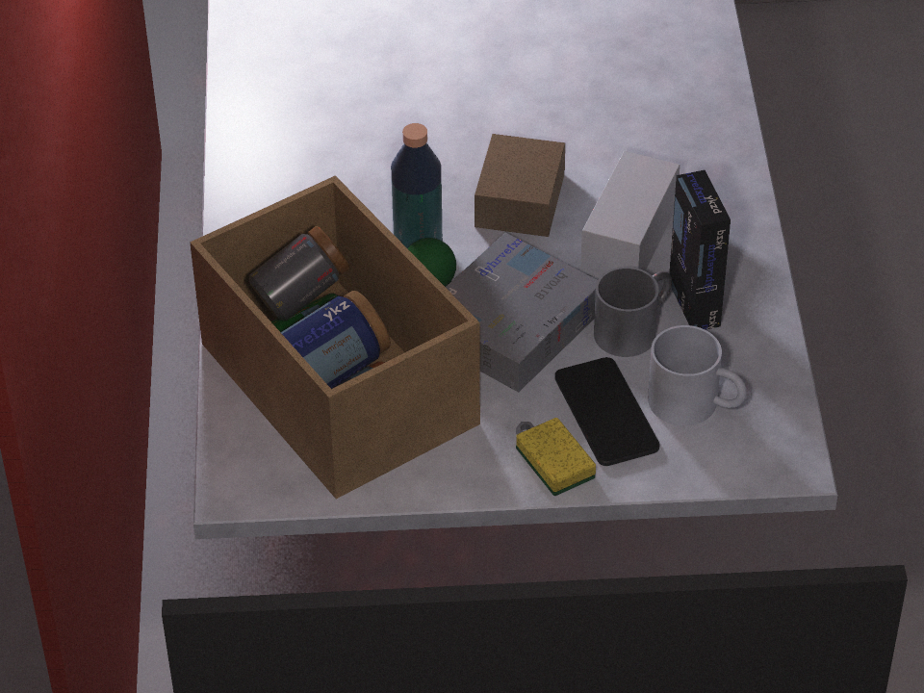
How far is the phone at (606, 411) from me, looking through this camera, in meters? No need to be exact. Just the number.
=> 2.9
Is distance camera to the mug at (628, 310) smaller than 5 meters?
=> Yes
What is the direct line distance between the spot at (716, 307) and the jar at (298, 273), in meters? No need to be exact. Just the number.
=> 0.5
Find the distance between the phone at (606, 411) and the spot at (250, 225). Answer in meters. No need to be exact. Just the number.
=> 0.5
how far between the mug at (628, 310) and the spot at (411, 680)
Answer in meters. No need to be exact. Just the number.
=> 0.6
